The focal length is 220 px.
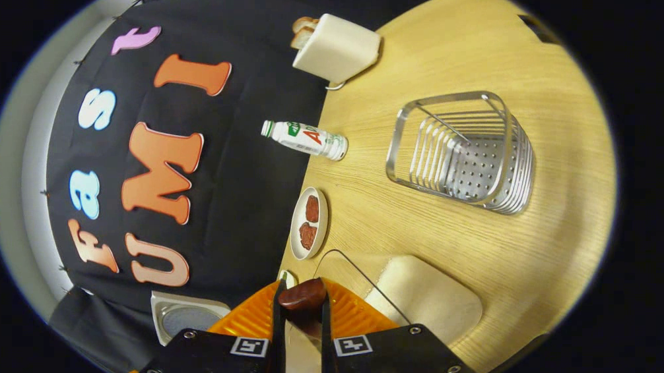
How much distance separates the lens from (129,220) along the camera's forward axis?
0.56 m

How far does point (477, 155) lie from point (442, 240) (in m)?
0.10

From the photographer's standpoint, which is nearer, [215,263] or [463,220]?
[463,220]

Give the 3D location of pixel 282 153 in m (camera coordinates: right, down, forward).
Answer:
(-0.184, -0.141, 0.783)

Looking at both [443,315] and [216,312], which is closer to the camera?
[443,315]

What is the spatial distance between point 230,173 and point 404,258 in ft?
2.24

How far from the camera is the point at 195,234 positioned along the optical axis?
0.70 m

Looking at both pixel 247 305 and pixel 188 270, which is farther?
pixel 188 270

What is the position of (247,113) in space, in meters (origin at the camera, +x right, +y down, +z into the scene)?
(-0.303, -0.310, 0.703)

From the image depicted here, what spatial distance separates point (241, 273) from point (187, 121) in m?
0.77

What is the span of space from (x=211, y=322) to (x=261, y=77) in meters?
0.97

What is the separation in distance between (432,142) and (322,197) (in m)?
0.31

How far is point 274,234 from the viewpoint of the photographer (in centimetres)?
83.9

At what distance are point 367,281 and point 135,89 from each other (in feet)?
3.41

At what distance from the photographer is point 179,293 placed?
2.340 feet

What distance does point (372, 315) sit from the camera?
9.1 cm

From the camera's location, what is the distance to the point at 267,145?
2.471ft

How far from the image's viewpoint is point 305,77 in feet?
2.54

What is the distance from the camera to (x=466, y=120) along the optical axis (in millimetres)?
186

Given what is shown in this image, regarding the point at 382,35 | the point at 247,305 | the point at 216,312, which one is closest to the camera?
the point at 247,305

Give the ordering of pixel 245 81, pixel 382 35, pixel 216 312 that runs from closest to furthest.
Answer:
pixel 382 35, pixel 216 312, pixel 245 81

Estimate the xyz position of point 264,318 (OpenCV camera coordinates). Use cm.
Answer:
(-3.1, 7.7, 8.5)

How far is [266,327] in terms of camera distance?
7.7 cm
